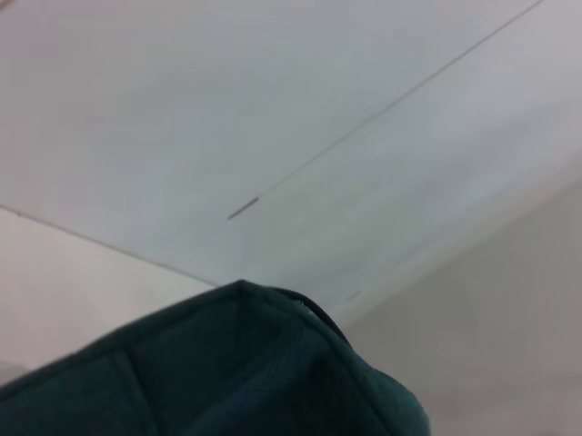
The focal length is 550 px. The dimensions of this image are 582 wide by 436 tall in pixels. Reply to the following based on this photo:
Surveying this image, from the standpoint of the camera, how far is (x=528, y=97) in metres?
0.85

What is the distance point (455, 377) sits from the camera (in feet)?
5.34

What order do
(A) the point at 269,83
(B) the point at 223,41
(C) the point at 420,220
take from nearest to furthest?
(B) the point at 223,41, (A) the point at 269,83, (C) the point at 420,220

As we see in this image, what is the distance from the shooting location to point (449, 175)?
3.189 feet

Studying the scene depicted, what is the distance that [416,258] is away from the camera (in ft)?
4.62

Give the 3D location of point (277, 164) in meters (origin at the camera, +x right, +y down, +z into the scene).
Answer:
(-0.008, -0.063, 0.618)

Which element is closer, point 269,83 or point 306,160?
point 269,83

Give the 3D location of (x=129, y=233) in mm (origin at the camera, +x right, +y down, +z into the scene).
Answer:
(-162, 14, 579)

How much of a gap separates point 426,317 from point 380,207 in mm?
864

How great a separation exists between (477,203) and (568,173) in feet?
1.34

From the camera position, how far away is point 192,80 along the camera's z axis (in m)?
0.43

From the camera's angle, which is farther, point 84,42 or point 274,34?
point 274,34

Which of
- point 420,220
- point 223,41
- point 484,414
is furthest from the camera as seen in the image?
point 484,414

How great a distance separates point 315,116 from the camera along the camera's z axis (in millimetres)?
573

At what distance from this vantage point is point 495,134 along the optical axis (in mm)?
911

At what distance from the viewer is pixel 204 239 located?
0.68m

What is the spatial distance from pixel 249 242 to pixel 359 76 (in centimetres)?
29.9

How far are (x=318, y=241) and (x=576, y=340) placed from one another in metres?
1.06

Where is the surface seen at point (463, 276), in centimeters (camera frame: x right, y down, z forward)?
(53.7, 16.9, 168.0)

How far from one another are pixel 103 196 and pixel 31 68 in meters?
0.17

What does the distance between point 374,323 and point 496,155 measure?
83.1cm

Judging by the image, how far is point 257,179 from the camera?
2.041 feet

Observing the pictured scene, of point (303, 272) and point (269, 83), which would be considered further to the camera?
point (303, 272)
